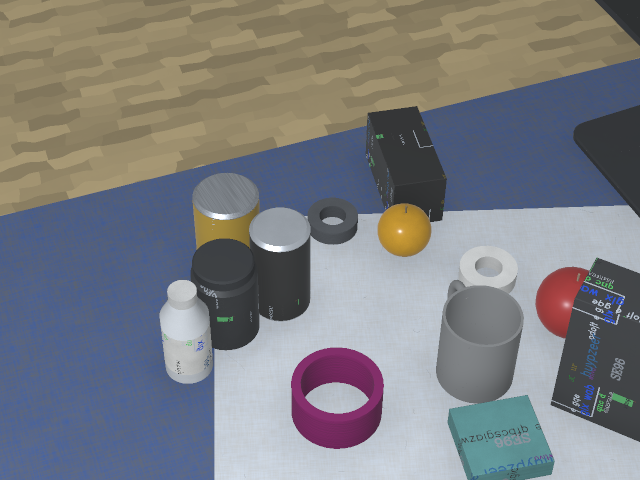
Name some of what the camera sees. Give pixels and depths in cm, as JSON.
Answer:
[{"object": "mug", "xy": [483, 325], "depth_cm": 143.6}]

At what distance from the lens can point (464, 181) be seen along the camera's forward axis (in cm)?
164.2

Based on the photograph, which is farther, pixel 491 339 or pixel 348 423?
pixel 491 339

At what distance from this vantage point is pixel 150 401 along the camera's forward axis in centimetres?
140.4

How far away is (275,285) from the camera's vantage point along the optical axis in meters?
1.434

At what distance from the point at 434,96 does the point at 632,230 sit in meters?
1.388

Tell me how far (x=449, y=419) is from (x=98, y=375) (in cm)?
38.0

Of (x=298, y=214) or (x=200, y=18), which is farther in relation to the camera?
(x=200, y=18)

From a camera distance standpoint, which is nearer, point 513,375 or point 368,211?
point 513,375

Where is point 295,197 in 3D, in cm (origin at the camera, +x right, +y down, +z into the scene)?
(-3.0, -5.2, 161.9)

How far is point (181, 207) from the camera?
1605 mm

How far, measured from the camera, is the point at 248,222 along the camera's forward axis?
4.795 ft

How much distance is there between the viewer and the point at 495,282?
1.500 metres

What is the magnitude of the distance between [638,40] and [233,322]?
63.0 centimetres

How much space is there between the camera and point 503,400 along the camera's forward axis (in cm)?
137.7

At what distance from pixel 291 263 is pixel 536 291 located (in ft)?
0.984

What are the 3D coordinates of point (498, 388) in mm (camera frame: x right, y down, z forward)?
(189, 157, 1396)

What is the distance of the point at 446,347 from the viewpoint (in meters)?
1.373
